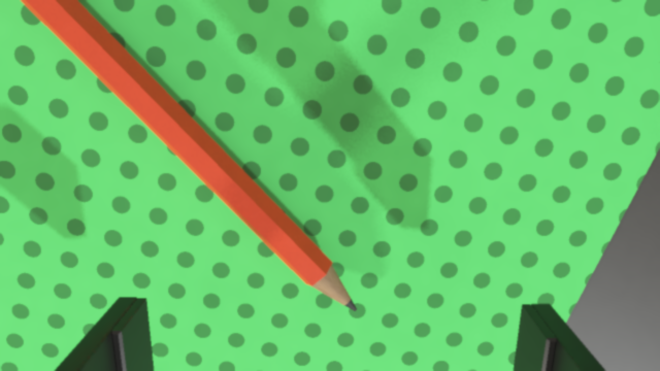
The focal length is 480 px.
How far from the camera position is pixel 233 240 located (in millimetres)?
138

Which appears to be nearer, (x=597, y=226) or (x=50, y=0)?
(x=50, y=0)

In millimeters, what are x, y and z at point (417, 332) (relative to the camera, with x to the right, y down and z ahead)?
(27, 45, 148)

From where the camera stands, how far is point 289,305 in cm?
14.4

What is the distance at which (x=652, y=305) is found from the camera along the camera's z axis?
0.488 feet

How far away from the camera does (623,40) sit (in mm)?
125

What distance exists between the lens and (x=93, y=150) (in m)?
0.131

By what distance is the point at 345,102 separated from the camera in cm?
12.8

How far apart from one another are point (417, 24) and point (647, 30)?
0.197ft

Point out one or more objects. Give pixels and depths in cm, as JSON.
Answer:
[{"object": "pencil", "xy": [189, 141], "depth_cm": 12.1}]

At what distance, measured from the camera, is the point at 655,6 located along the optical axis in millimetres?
123

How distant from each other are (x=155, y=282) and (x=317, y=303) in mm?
48

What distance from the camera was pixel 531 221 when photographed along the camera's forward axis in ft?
0.454

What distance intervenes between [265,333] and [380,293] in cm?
3.7

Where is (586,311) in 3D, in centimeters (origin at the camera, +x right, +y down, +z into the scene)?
(8.0, 3.9, 14.9)

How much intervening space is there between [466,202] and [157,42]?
0.309 feet

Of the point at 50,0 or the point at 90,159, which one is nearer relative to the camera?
the point at 50,0
